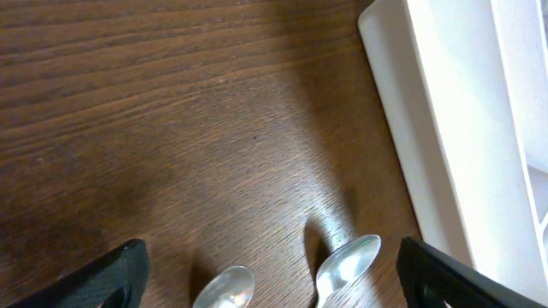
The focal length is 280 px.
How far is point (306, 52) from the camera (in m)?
0.155
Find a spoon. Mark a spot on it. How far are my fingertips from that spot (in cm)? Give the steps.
Where the fingertips would meet: at (271, 253), depth ≈ 9.5 cm
Spoon: at (345, 265), depth ≈ 14.6 cm
Forward = object depth − fingertip depth = 14.6 − 9.5 = 5.1 cm
Right of the fingertips ≈ 3.8 cm
Down from the fingertips ≈ 2.5 cm
Total distance = √(forward² + right² + down²) = √(5.1² + 3.8² + 2.5²) = 6.8 cm
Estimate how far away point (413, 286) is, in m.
0.086
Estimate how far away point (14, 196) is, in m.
0.090
